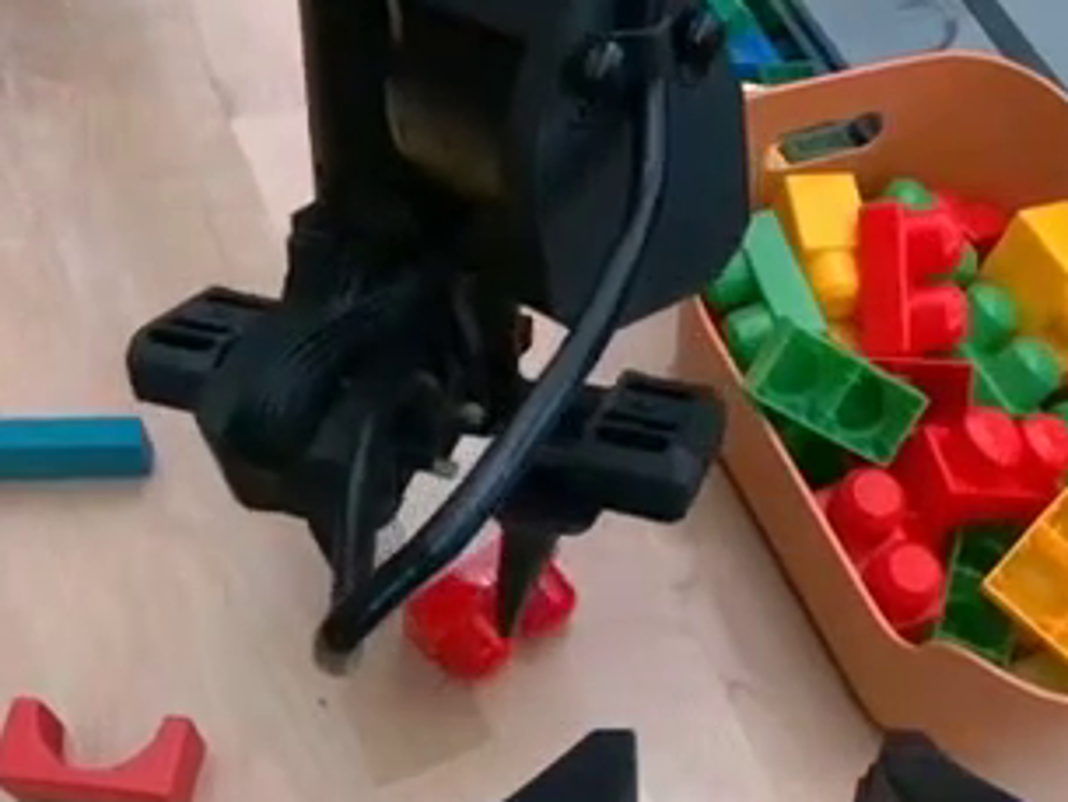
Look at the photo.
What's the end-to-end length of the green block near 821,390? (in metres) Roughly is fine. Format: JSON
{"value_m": 0.06}
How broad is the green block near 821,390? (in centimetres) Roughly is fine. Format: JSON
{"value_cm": 3}
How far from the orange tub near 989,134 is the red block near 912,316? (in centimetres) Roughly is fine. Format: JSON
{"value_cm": 11}
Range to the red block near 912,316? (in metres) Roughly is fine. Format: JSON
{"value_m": 0.47}
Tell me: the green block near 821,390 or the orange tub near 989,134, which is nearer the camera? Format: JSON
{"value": "green block"}
